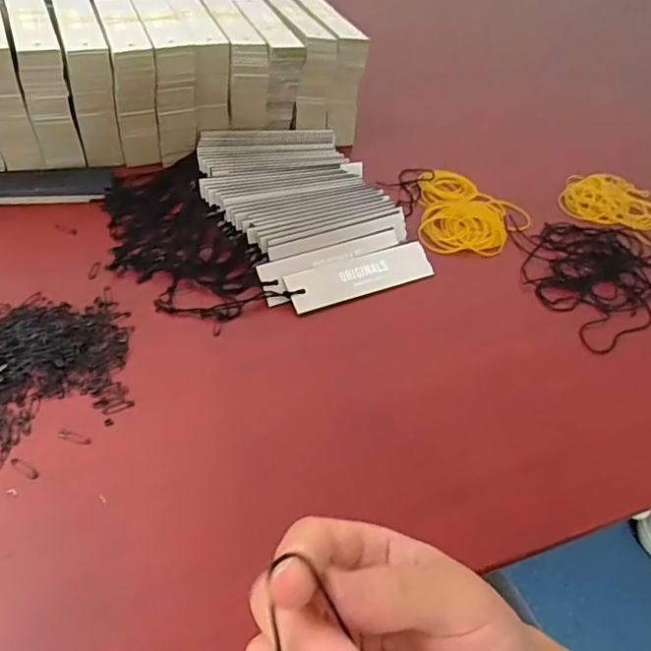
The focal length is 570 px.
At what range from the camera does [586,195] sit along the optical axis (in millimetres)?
580

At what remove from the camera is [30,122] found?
1.560 ft

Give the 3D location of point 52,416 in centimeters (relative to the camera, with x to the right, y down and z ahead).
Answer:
(-16.4, 5.5, 34.0)

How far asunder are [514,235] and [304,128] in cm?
23.3

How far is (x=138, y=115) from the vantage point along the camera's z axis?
0.500m

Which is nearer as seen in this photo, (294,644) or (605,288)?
(294,644)

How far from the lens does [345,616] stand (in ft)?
0.533

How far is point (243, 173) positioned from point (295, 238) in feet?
0.307

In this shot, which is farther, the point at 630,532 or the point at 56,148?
the point at 630,532

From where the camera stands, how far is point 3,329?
37.7 centimetres

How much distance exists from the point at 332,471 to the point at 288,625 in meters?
0.205

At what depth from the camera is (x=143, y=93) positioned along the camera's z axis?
19.14 inches

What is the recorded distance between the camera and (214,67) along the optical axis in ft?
1.627

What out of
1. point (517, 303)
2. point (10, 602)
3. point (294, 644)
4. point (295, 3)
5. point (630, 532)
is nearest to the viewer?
point (294, 644)

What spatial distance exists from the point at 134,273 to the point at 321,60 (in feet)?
0.876

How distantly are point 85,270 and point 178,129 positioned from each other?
0.561 feet

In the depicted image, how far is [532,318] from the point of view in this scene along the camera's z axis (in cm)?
45.5

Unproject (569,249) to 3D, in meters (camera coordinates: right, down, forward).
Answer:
(0.227, -0.071, 0.525)

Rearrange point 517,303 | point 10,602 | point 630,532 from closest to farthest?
1. point 10,602
2. point 517,303
3. point 630,532

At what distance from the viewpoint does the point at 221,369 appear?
1.257ft

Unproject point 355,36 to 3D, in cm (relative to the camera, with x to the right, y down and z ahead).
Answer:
(2.9, -27.5, 53.9)

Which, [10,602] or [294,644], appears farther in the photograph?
[10,602]

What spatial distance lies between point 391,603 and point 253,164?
0.409 meters
